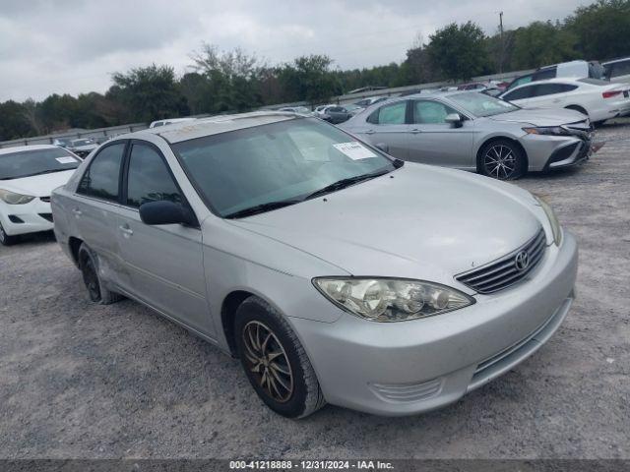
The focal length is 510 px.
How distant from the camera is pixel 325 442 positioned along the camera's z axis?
2.54 meters

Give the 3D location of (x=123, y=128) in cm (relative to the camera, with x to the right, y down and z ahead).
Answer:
(-1822, -1026, 4897)

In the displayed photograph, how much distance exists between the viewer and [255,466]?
2.44 meters

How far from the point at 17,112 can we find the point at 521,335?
3079 inches

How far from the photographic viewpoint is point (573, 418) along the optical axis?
2.46 metres

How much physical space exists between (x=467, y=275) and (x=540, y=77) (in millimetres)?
14209

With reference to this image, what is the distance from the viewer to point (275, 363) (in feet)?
8.66

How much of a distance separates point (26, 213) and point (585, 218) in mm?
7297

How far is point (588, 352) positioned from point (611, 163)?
6335 mm

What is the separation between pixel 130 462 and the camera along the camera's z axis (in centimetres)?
258

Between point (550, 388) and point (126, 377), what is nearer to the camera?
point (550, 388)

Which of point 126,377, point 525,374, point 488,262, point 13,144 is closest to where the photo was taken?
point 488,262

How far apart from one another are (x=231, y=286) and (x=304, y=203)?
0.68 m

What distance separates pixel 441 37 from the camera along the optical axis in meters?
42.2

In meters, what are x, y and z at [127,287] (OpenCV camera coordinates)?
(-1.47, 0.40, 4.02)

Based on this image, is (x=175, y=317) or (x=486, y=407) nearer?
(x=486, y=407)

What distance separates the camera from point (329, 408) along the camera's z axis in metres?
2.79

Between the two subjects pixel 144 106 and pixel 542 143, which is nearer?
pixel 542 143

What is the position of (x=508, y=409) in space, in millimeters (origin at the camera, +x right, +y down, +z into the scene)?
(974, 875, 2590)

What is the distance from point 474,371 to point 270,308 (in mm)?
988

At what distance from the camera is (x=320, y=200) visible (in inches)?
120

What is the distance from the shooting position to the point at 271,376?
269cm

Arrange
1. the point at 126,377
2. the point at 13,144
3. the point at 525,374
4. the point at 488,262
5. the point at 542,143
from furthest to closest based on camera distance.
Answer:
1. the point at 13,144
2. the point at 542,143
3. the point at 126,377
4. the point at 525,374
5. the point at 488,262
